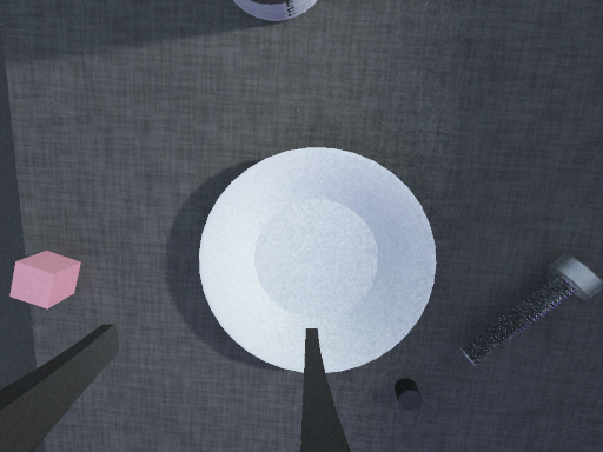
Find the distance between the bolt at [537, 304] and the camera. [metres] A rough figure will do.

0.24

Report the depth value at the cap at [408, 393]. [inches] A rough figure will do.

10

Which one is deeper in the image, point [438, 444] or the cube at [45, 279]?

point [438, 444]

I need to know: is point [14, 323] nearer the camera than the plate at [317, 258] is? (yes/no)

no

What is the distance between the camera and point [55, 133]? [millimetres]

245

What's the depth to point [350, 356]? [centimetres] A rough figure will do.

25

